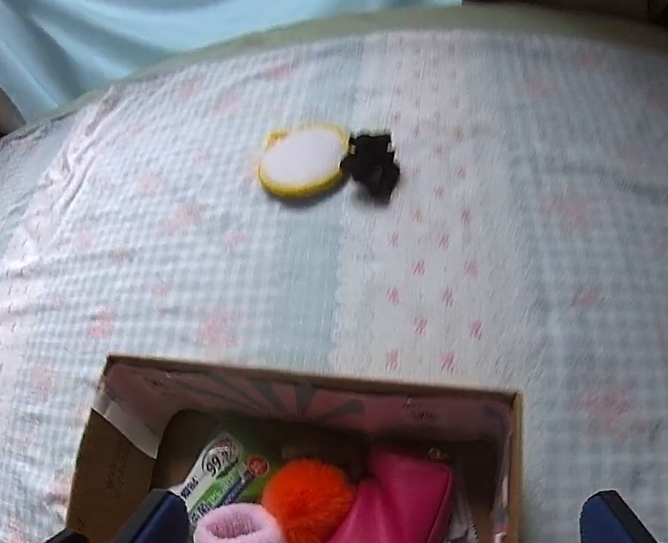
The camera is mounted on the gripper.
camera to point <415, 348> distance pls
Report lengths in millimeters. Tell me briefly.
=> In this image, the depth of point <415, 348> is roughly 373 mm.
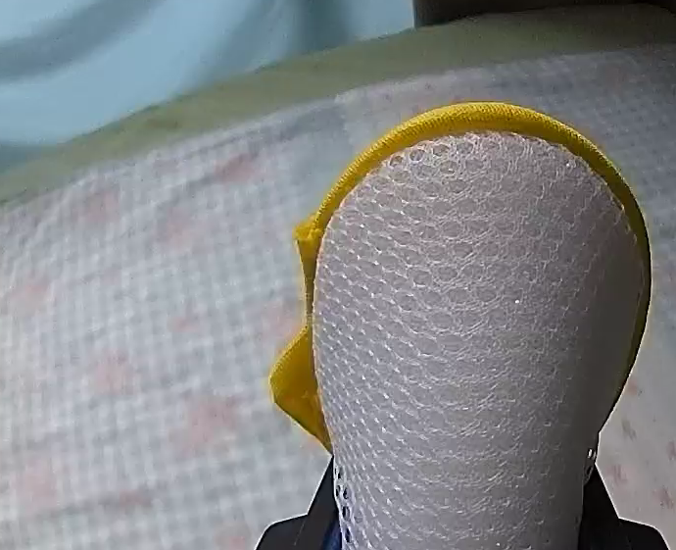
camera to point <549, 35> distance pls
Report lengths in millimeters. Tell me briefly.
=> In this image, the depth of point <549, 35> is roughly 724 mm.
